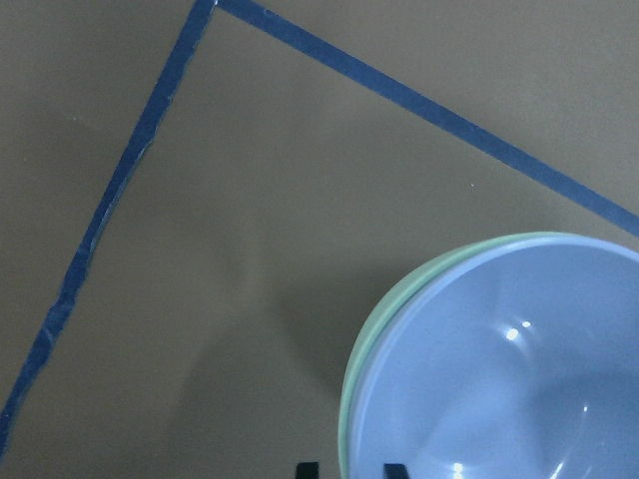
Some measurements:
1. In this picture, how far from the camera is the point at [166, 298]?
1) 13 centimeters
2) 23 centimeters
2
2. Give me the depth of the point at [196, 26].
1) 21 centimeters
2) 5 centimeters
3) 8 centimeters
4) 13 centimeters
1
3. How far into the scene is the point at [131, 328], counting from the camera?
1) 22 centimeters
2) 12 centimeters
1
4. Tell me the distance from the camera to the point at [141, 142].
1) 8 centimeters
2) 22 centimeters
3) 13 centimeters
2
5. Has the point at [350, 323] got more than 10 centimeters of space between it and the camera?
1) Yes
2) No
1
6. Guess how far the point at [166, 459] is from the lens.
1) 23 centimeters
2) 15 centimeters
1
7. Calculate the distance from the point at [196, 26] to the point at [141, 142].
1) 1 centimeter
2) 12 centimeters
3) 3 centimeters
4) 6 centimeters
4
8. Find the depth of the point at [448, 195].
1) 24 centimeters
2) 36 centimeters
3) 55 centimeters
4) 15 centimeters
1
